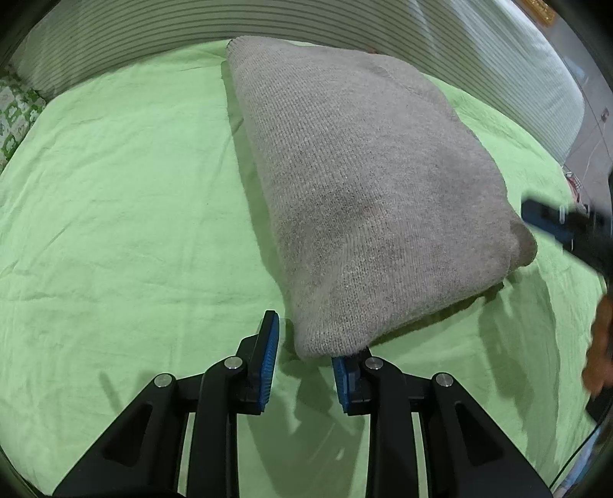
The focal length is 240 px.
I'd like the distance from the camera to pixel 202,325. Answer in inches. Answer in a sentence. The range from the camera to pixel 202,325 is 5.0 inches.
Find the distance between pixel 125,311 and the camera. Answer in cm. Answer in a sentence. The depth of pixel 125,311 is 12.1 centimeters.
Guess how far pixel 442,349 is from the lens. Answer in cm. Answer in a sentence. Looking through the camera, pixel 442,349 is about 14.4 centimeters away.
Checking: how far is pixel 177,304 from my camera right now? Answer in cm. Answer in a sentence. The distance between the lens and pixel 177,304 is 12.8 centimeters.
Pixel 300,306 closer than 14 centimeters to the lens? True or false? True.
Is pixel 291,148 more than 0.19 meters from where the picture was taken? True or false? False.
